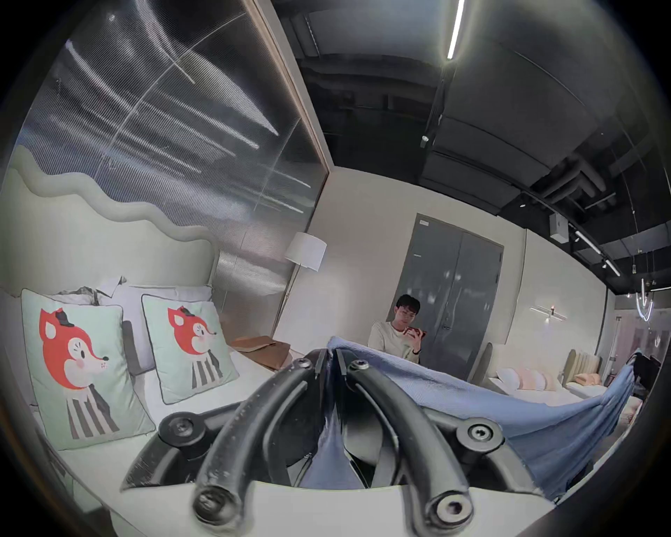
Distance (the surface at 488,200, the surface at 471,322) (m):
1.7
the surface at 175,329 camera depth (m):
0.6
lens-to-surface at 488,200 distance (m):
2.1
the surface at 430,336 depth estimate (m):
2.3
the surface at 486,255 depth (from camera) (m):
2.3
the surface at 490,278 observed depth (m):
2.2
depth to the surface at 471,322 (m):
2.2
estimated depth of the surface at 280,235 (m):
2.0
